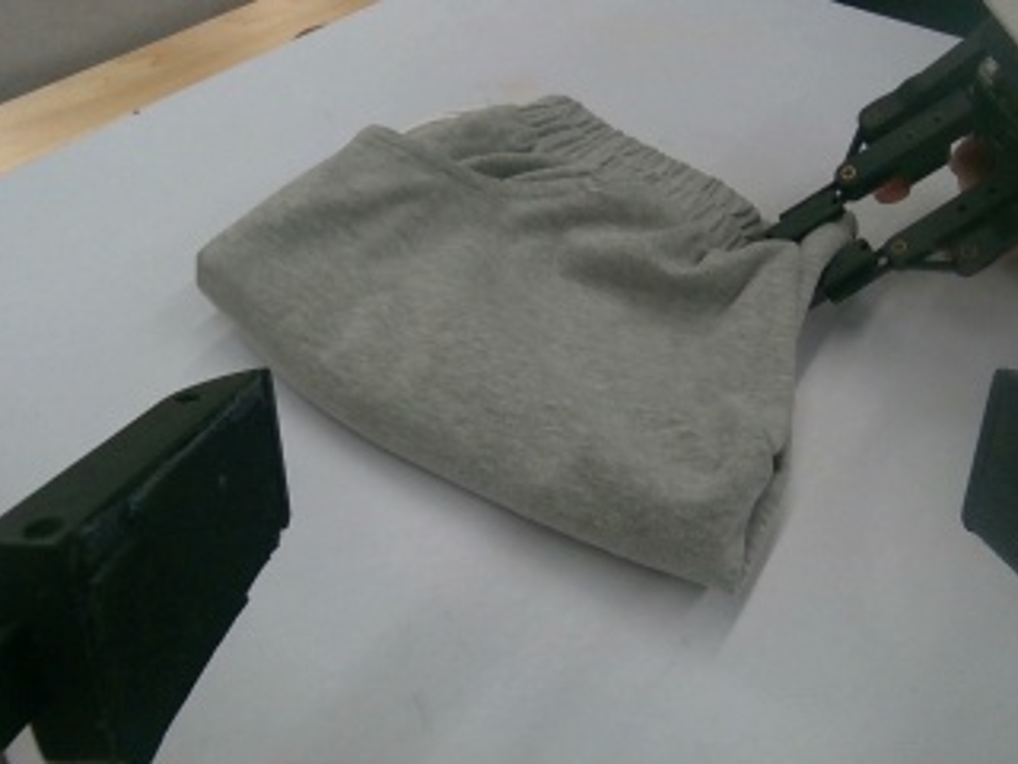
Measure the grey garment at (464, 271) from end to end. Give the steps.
Physical span ≈ 20.1 cm
Edges: (280, 191), (787, 412)
Span in the image = sqrt((787 - 280)^2 + (412 - 191)^2) = 553 px
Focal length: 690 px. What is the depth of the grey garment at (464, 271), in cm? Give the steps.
Depth = focal length * physical span / span in the image = 690 * 20.1 / 553 = 25.1 cm
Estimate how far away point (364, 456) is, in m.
0.239
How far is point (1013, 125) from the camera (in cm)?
23.4
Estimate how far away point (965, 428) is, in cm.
26.0
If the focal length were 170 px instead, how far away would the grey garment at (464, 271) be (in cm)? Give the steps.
Depth = focal length * physical span / span in the image = 170 * 20.1 / 553 = 6.2 cm
